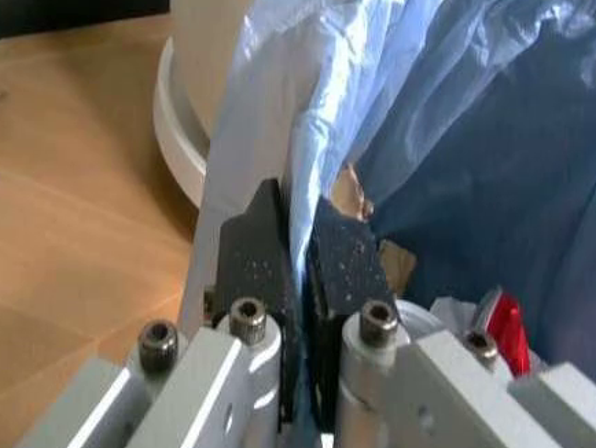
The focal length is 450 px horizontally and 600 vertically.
Input: Please determine whether point 161,13 is closer to the camera than point 250,46.
Output: No.
Input: does point 571,331 sit further than 0.11 m away from the lens
Output: Yes.
Input: Estimate depth: point 250,69. I need it in m. Tell me briefly.
Output: Looking through the camera, point 250,69 is about 0.134 m away.
Input: Could you estimate how much farther point 128,19 is from the camera than point 245,256 in m? Use a full sentence.
Output: Point 128,19 is more remote from the camera than point 245,256 by 0.662 m.
Input: In this picture, how far from the camera is point 363,242 in m? Tell me briefly.
Output: Along the camera's viewing axis, point 363,242 is 0.112 m out.
Input: distance between point 245,256 and point 250,46 in m? Use a full sentence.
Output: The real-world distance between point 245,256 and point 250,46 is approximately 0.055 m.
